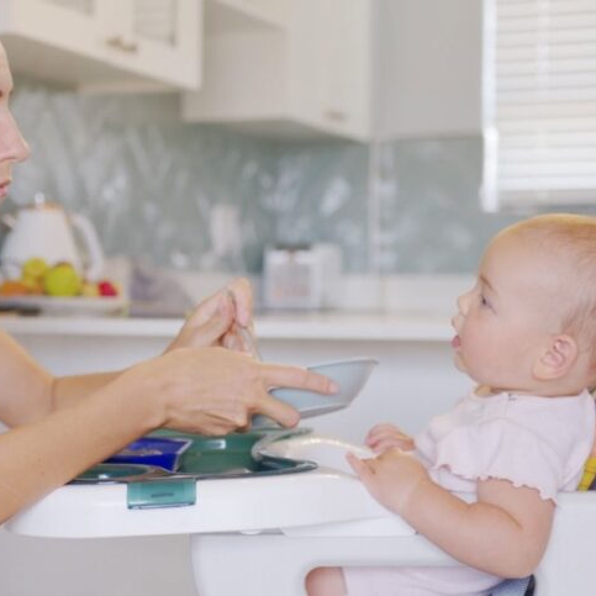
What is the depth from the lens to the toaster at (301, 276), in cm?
395.9
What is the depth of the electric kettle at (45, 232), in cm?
267.2
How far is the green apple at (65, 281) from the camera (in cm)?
250.6
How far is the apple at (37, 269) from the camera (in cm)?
254.9
